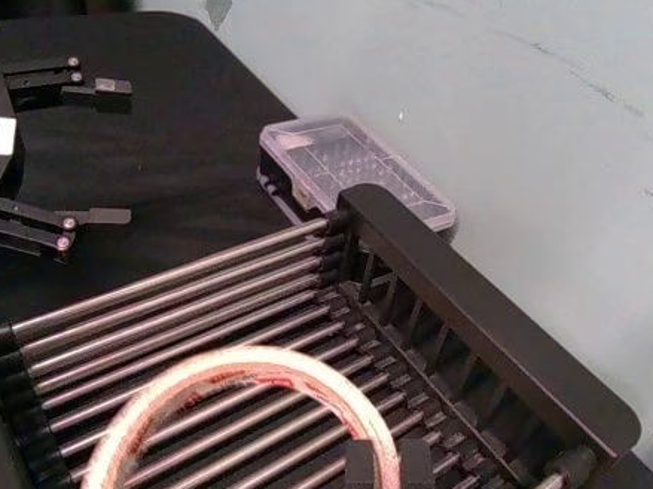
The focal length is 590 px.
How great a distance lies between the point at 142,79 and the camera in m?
0.618

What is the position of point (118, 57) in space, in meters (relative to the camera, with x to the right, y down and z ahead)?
(-0.220, -0.199, 0.649)

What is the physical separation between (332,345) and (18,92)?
0.220 metres

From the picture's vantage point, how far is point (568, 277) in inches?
14.26

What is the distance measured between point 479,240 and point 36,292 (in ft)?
0.996

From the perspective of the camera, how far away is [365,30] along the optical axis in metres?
0.464

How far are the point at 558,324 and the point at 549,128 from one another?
0.130m

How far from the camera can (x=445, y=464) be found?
309mm

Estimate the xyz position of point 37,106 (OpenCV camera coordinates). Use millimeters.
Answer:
(-151, -72, 320)

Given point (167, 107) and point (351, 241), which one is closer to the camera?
point (351, 241)

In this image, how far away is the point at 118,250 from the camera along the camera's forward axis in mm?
427

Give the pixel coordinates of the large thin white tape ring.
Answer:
(232,366)

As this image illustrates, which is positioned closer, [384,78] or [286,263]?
[286,263]

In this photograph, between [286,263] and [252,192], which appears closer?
[286,263]

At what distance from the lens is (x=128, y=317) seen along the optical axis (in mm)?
310

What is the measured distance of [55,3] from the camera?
870 mm

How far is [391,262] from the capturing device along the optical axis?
337 mm

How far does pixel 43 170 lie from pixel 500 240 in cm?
36.2
